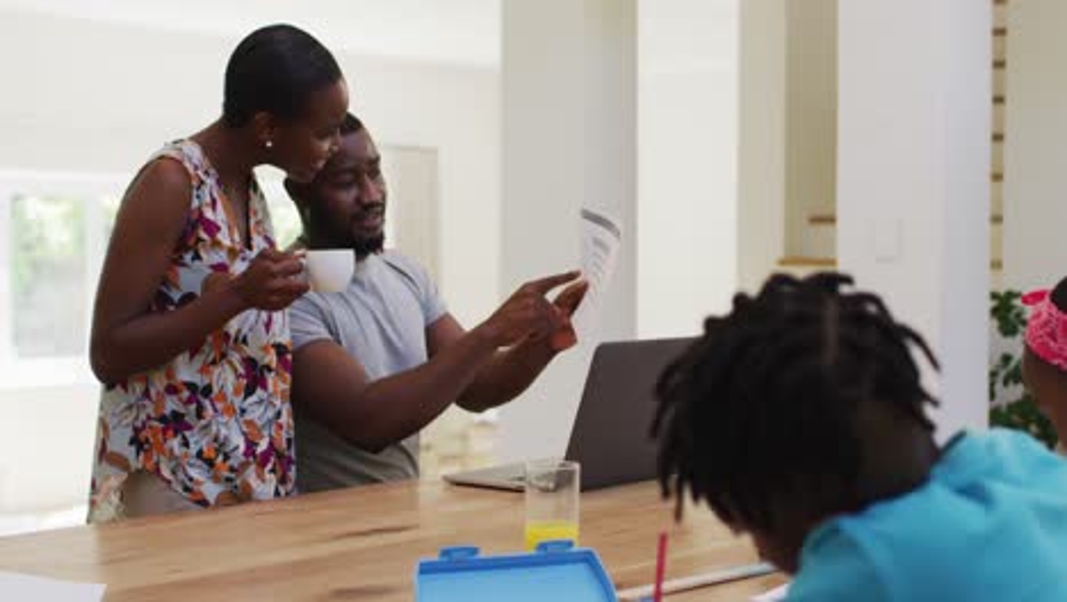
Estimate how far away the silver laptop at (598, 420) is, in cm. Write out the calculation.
Opposite edges: (445, 479), (691, 339)
Real size ~ 43.1 cm
Size in the image = sqrt((691 - 445)**2 + (479 - 339)**2) = 283 px
Focal length ~ 1240 px
Distance = focal length * real size / size in the image = 1240 * 43.1 / 283 = 188.8 cm
